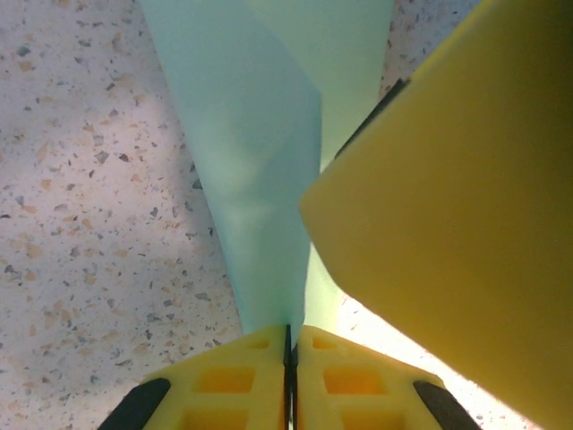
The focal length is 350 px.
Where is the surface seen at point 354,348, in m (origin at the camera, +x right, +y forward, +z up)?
(0.014, 0.074, -0.029)

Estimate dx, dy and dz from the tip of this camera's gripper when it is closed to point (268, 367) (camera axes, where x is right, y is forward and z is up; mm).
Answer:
(-5, -26, 5)

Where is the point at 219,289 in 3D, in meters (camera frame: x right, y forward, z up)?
(-0.019, 0.102, -0.022)

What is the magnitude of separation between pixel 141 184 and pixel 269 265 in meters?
0.04

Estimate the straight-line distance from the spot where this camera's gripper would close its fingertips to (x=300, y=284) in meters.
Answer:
0.02

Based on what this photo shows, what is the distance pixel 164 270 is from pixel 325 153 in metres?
0.06

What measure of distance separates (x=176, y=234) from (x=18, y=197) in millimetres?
41

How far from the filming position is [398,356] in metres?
0.11

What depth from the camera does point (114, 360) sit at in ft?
0.32

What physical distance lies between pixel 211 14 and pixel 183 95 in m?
0.02

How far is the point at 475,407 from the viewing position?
121 mm

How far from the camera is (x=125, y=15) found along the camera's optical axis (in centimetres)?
9.2

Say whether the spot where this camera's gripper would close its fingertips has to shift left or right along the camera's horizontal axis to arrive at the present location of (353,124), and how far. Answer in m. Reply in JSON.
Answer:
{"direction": "right", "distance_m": 0.019}

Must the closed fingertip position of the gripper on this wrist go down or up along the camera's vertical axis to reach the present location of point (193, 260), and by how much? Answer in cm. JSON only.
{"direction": "up", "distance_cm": 2.1}

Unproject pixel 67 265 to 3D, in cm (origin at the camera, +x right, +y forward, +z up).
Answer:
(-6.0, 9.4, -1.4)

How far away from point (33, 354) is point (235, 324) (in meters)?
0.06

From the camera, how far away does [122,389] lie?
99 millimetres

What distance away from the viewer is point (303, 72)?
0.10 meters

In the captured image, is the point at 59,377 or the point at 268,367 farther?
the point at 59,377

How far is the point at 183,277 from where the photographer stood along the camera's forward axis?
0.327 ft

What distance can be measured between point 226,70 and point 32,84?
1.97 inches

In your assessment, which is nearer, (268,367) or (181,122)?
(268,367)

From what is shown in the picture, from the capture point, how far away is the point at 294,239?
0.334 ft

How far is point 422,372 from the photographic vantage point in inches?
2.55
